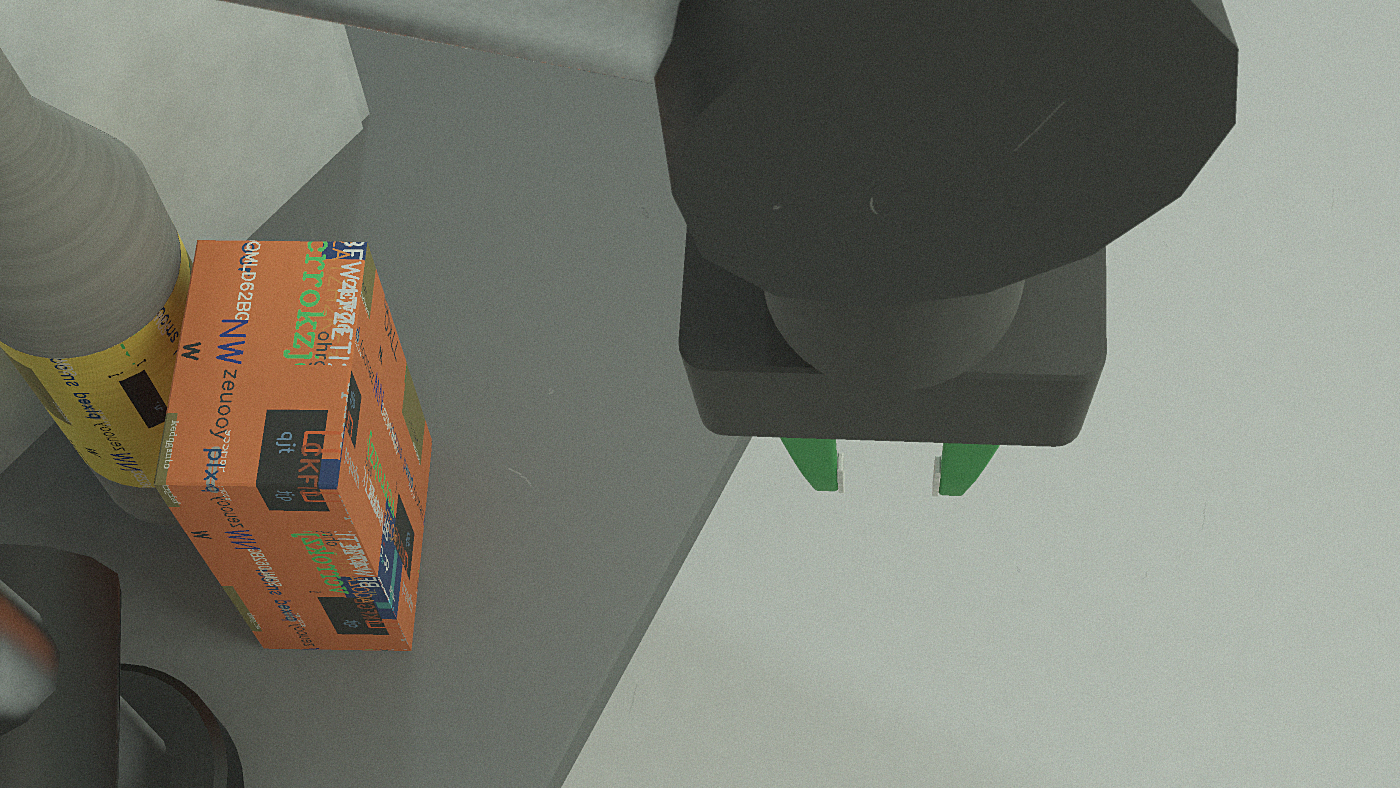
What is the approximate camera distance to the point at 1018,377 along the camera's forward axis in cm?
36.8

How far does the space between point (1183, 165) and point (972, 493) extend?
128.0cm

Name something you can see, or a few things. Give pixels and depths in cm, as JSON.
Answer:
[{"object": "box", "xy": [298, 444], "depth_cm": 60.3}]

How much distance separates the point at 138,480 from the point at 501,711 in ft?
0.576

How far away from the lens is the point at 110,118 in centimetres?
70.9

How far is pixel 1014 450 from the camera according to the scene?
60.10 inches

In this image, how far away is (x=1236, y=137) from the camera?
167.5 centimetres

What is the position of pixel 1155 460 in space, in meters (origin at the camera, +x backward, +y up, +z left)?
(-1.521, -0.057, -0.388)

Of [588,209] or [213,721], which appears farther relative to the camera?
[588,209]

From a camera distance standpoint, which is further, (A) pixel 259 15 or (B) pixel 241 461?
(A) pixel 259 15

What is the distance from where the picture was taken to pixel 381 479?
0.673m

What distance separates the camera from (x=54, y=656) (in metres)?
0.569

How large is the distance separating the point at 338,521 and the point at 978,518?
37.35 inches

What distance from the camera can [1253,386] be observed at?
1.553 m

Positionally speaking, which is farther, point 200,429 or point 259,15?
point 259,15

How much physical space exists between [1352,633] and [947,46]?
4.434 ft

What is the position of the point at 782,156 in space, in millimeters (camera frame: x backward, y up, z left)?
(-229, 31, -11)

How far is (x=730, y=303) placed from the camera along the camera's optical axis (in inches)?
14.89
